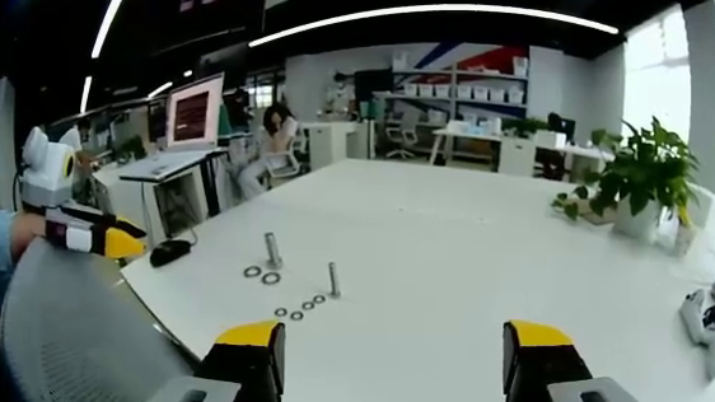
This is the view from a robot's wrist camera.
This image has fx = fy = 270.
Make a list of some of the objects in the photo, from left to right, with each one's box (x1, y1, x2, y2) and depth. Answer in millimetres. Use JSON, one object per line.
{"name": "black computer mouse", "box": [150, 239, 192, 267], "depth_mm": 448}
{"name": "computer monitor", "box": [167, 74, 224, 149], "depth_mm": 716}
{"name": "metal bolt", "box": [265, 233, 282, 270], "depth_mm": 461}
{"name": "white storage bin", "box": [392, 51, 408, 70], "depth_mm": 5380}
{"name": "white storage bin", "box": [457, 85, 472, 99], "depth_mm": 5060}
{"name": "white storage bin", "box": [490, 88, 506, 103], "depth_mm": 4819}
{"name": "white storage bin", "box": [508, 87, 524, 104], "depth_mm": 4676}
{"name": "white storage bin", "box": [513, 57, 529, 78], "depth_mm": 4423}

